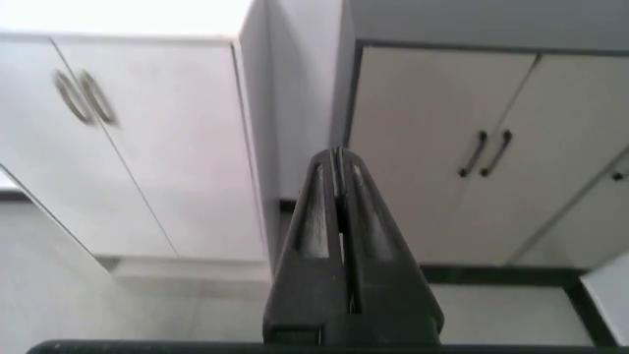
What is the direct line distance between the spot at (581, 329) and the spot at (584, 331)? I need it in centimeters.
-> 0.9 cm
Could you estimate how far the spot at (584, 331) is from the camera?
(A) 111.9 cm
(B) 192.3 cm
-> (A) 111.9 cm
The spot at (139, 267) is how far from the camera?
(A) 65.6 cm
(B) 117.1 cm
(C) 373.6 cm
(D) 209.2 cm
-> (B) 117.1 cm
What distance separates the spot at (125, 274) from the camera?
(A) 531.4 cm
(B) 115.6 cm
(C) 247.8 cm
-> (B) 115.6 cm
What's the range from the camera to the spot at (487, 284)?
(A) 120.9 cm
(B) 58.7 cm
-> (A) 120.9 cm
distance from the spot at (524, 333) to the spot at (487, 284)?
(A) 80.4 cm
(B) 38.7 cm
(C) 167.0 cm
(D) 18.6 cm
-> (D) 18.6 cm
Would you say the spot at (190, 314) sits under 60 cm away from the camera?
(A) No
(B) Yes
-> (A) No
